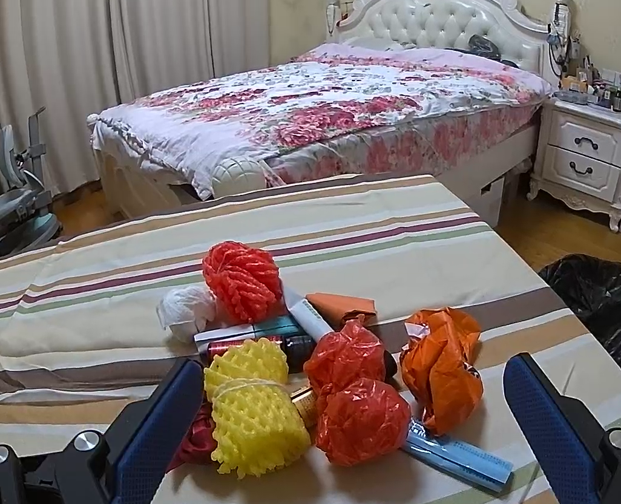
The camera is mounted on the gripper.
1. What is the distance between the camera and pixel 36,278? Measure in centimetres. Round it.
Maybe 39 centimetres.
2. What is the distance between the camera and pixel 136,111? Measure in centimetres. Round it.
Maybe 122 centimetres.
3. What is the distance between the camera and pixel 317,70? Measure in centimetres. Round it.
Maybe 189 centimetres.
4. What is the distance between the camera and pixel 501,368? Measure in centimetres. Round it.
Maybe 22 centimetres.
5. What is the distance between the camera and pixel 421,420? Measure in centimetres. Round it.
Maybe 20 centimetres.
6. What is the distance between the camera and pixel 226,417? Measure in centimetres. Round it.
Maybe 17 centimetres.
